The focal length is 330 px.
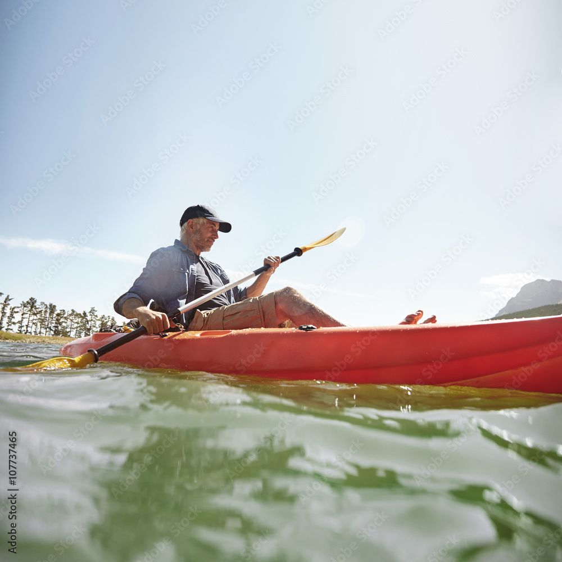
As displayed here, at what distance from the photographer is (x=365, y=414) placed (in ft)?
5.43

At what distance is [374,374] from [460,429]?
1037mm

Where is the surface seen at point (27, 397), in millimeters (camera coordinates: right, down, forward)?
(-1387, 639, 1817)

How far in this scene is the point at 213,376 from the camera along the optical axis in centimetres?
264

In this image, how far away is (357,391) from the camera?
222cm

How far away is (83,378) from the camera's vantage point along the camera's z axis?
236cm

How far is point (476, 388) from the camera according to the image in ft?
7.57

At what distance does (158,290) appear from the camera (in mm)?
3678

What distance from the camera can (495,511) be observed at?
922 mm

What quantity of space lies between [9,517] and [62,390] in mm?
1264

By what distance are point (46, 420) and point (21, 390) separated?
2.30ft

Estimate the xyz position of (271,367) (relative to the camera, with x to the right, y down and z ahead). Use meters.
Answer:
(-0.07, 0.70, 2.68)

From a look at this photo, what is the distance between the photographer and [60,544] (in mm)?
796

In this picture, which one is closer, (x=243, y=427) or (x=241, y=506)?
(x=241, y=506)

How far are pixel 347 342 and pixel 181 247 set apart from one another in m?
2.55

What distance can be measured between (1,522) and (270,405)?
1091 mm

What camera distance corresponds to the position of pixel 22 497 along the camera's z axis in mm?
949

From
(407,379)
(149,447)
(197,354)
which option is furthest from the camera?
(197,354)

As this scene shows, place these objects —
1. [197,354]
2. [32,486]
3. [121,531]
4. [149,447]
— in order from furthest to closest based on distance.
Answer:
1. [197,354]
2. [149,447]
3. [32,486]
4. [121,531]

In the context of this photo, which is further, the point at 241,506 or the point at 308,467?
the point at 308,467

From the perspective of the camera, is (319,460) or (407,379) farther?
(407,379)

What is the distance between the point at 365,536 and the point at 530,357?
2.02 m

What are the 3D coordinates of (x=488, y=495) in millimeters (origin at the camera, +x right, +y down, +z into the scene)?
(620, 642, 991)
